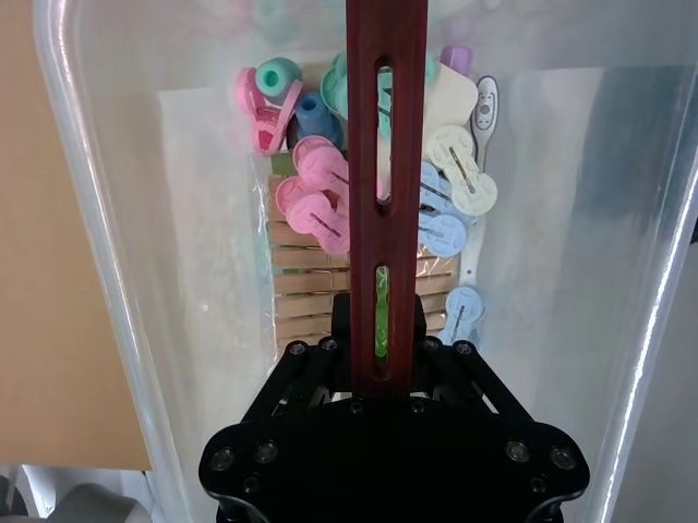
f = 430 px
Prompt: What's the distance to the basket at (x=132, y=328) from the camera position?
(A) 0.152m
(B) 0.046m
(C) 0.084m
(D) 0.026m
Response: A

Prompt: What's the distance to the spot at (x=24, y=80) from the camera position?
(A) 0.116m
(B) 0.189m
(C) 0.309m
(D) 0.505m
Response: C

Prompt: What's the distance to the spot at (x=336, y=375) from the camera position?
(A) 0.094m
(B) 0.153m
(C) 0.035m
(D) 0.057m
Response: B

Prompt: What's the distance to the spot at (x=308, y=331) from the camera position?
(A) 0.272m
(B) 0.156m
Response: A

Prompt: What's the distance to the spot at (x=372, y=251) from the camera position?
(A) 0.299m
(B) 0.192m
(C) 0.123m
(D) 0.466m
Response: C

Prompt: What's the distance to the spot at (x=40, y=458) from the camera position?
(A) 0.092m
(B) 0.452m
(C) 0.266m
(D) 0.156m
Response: B

